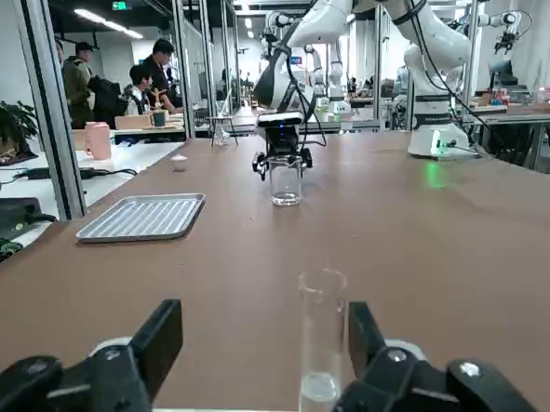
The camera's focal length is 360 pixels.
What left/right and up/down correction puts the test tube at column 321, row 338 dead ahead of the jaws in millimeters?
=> 32 mm right; 59 mm down
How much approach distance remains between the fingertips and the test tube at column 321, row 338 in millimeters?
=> about 84 mm
